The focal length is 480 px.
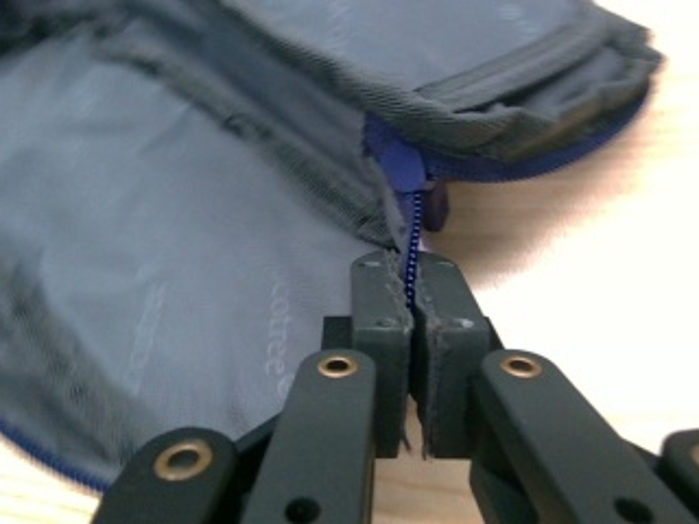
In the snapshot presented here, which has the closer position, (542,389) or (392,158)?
(542,389)

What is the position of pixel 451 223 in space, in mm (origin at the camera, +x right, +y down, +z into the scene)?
(31, -11, 142)

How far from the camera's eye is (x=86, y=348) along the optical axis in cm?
14.1

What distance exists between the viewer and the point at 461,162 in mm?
97

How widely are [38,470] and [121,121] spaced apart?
4.94 inches

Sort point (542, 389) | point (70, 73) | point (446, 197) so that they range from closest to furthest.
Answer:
1. point (542, 389)
2. point (446, 197)
3. point (70, 73)

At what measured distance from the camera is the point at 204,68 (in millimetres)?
178

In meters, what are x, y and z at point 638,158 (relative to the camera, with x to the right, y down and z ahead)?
(0.084, -0.030, 0.134)

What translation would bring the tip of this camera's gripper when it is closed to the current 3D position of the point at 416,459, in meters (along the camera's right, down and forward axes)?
(0.005, 0.044, 0.008)

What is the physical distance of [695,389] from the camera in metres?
0.110

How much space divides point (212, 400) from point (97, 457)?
3.5 centimetres

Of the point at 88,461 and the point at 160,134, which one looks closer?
the point at 88,461

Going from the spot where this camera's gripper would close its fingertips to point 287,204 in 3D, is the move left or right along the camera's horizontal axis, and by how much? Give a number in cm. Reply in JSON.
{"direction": "left", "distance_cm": 3.1}

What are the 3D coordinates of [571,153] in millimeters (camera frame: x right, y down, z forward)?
(50, -24, 105)

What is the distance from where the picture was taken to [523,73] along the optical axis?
0.093 meters

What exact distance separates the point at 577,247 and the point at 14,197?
20.0cm

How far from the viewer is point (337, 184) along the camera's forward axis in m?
0.140

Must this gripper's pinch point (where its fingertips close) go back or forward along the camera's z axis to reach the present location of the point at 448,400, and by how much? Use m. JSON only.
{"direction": "back", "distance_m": 0.036}

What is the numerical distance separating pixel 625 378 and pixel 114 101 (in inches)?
7.97

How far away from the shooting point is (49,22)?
0.697ft

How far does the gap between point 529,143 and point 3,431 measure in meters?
0.165

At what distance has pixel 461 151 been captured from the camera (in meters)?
0.095

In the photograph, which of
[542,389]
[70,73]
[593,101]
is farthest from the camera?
[70,73]

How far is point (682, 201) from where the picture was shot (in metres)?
0.127

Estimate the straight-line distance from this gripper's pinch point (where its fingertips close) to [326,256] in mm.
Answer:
30

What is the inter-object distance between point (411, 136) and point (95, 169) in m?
0.139

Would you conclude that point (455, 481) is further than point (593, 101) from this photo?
Yes
